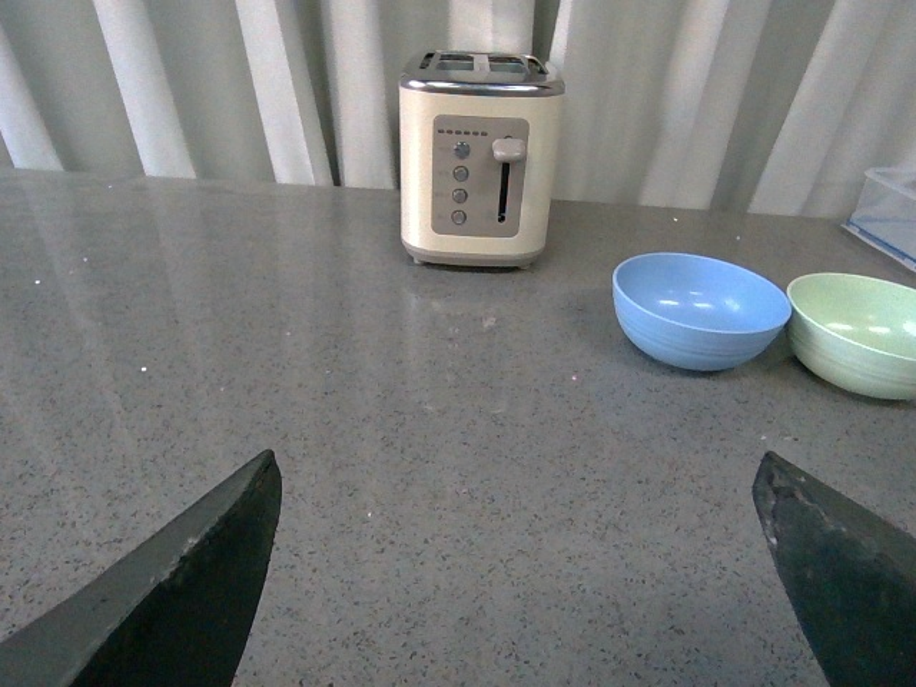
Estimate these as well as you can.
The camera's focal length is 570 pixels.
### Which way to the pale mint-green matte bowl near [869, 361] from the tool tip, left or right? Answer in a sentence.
The pale mint-green matte bowl near [869, 361] is positioned to the gripper's right.

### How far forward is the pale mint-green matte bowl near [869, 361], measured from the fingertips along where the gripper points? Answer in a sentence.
Projected onto the approach axis, the distance from the fingertips to the pale mint-green matte bowl near [869, 361] comes to 261 millimetres.

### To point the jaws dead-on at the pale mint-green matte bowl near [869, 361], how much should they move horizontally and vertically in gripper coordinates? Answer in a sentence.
The in-plane displacement from the gripper axis to the pale mint-green matte bowl near [869, 361] amounts to 279 millimetres right and 134 millimetres down.

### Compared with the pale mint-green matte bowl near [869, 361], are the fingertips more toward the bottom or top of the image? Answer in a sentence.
The fingertips are nearer the bottom of the image than the pale mint-green matte bowl near [869, 361].

